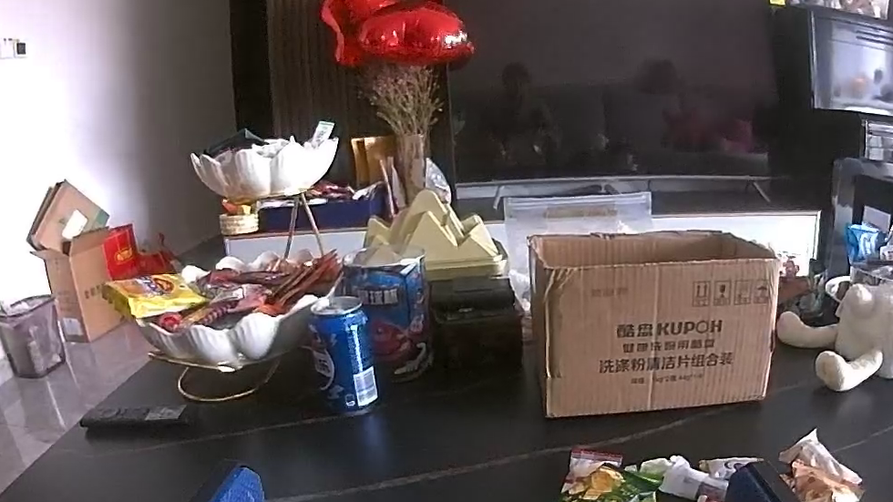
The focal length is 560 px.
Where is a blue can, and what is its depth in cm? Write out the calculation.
Pixel: (345, 354)
Opposite edges: (312, 359), (371, 350)
Apparent size = √((371 − 312)² + (359 − 350)²) = 60 px
Real size ≈ 6.1 cm
Depth = focal length × real size / apparent size = 560 × 6.1 / 60 = 56.9 cm
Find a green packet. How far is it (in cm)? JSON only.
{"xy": [589, 500], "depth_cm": 39.7}
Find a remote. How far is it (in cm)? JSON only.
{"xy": [138, 416], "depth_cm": 53.1}
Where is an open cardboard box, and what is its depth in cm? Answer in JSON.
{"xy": [651, 321], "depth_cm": 49.2}
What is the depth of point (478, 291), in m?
0.659
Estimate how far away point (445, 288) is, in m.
0.673
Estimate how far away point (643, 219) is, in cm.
74.1
